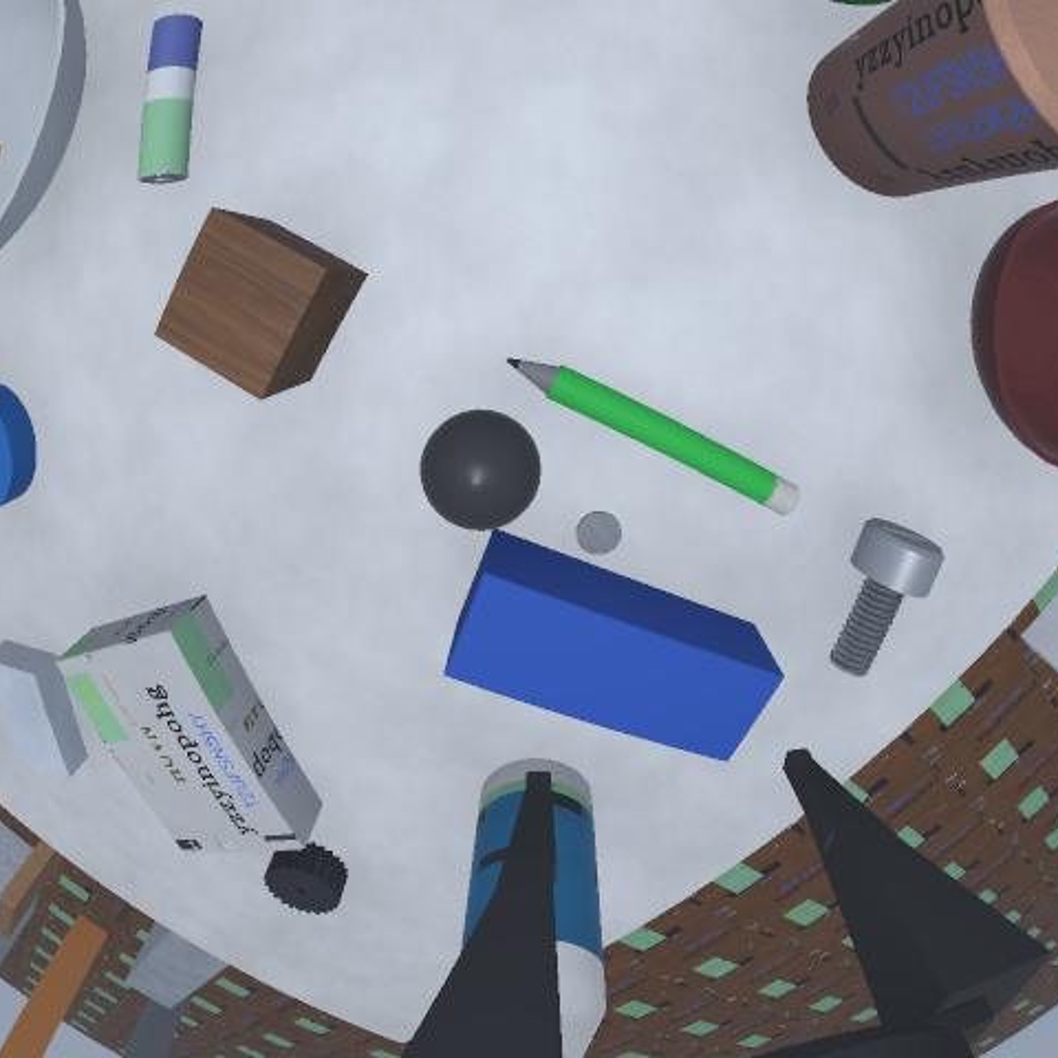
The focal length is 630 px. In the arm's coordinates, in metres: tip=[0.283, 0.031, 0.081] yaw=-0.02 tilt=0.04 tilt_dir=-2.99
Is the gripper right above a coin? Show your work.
Coin: at (598, 532)
Spot straight below the gripper: (638, 633)
Error right in the image ≈ -0.011 m
Error up in the image ≈ 0.023 m
Image right, in the arm's axes = (cos(yaw), sin(yaw)) = (cos(-0.02), sin(-0.02)) = (1.000, -0.020)
Image up, in the arm's axes = (-sin(yaw), cos(yaw)) = (0.020, 1.000)
Move = error right * image right + error up * image up = -0.011 * (1.000, -0.020) + 0.023 * (0.020, 1.000) = (-0.011, 0.023) m
Target = tip + move = (0.283, 0.031) + (-0.011, 0.023) = (0.272, 0.054) m
Distance to move = sqrt((-0.011)^2 + 0.023^2) = 0.025 m
Lined up (within 0.02 m)? 0.025 >= 0.02, so no
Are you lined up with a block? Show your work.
Block: at (609, 651)
Spot straight below the gripper: (638, 633)
Error right in the image ≈ -0.011 m
Error up in the image ≈ -0.006 m
Image right, in the arm's axes = (cos(yaw), sin(yaw)) = (cos(-0.02), sin(-0.02)) = (1.000, -0.020)
Image up, in the arm's axes = (-sin(yaw), cos(yaw)) = (0.020, 1.000)
Move = error right * image right + error up * image up = -0.011 * (1.000, -0.020) + (-0.006) * (0.020, 1.000) = (-0.011, -0.006) m
Target = tip + move = (0.283, 0.031) + (-0.011, -0.006) = (0.272, 0.025) m
Distance to move = sqrt((-0.011)^2 + (-0.006)^2) = 0.013 m
Lined up (within 0.02 m)? 0.013 < 0.02, so yes
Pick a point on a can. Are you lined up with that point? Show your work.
Can: at (984, 91)
Spot straight below the gripper: (638, 633)
Error right in the image ≈ 0.078 m
Error up in the image ≈ 0.174 m
Image right, in the arm's axes = (cos(yaw), sin(yaw)) = (cos(-0.02), sin(-0.02)) = (1.000, -0.020)
Image up, in the arm's axes = (-sin(yaw), cos(yaw)) = (0.020, 1.000)
Move = error right * image right + error up * image up = 0.078 * (1.000, -0.020) + 0.174 * (0.020, 1.000) = (0.081, 0.172) m
Target = tip + move = (0.283, 0.031) + (0.081, 0.172) = (0.364, 0.203) m
Distance to move = sqrt(0.081^2 + 0.172^2) = 0.190 m
Lined up (within 0.02 m)? 0.190 >= 0.02, so no
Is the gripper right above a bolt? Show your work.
Bolt: at (878, 600)
Spot straight below the gripper: (638, 633)
Error right in the image ≈ 0.104 m
Error up in the image ≈ 0.000 m
Image right, in the arm's axes = (cos(yaw), sin(yaw)) = (cos(-0.02), sin(-0.02)) = (1.000, -0.020)
Image up, in the arm's axes = (-sin(yaw), cos(yaw)) = (0.020, 1.000)
Move = error right * image right + error up * image up = 0.104 * (1.000, -0.020) + 0.000 * (0.020, 1.000) = (0.104, -0.002) m
Target = tip + move = (0.283, 0.031) + (0.104, -0.002) = (0.387, 0.029) m
Distance to move = sqrt(0.104^2 + (-0.002)^2) = 0.104 m
Lined up (within 0.02 m)? 0.104 >= 0.02, so no
